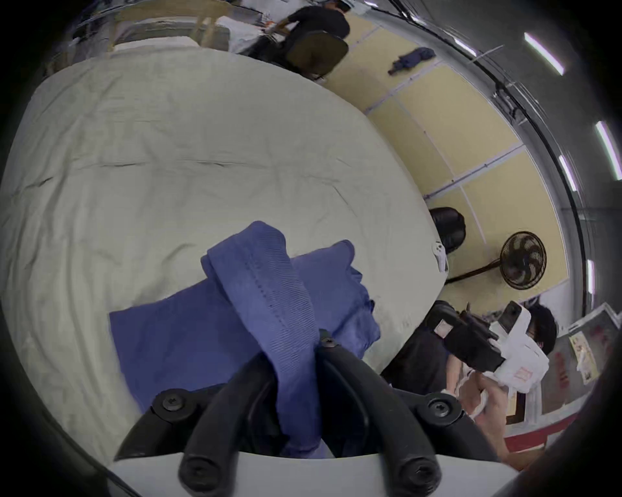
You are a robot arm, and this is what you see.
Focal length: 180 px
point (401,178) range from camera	79.5 centimetres
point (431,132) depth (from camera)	102.9 centimetres
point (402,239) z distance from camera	52.1 centimetres
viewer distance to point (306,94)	56.0 centimetres
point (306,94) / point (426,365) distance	94.3 centimetres
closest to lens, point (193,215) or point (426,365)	point (193,215)
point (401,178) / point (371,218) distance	52.9 centimetres
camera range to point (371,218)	44.8 centimetres
